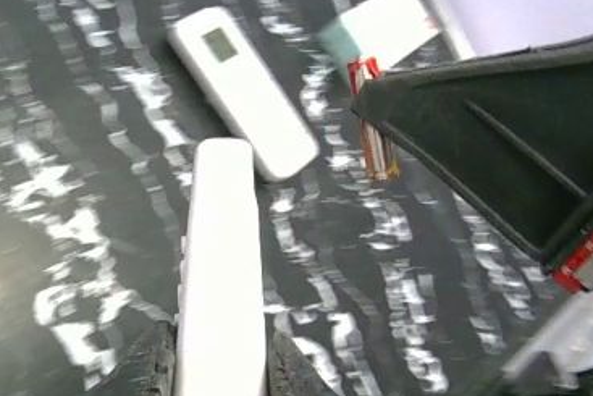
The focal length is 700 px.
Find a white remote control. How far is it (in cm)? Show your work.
Position in the image: (217, 54)
Opposite edges: (191, 15), (299, 171)
Apparent size = sqrt((299 - 191)**2 + (171 - 15)**2) = 190 px
Physical size ~ 13.4 cm
Distance from the camera = focal length * physical size / apparent size = 700 * 13.4 / 190 = 49.4 cm
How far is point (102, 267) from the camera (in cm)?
41.6
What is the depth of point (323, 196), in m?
0.55
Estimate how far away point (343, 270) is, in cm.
53.6
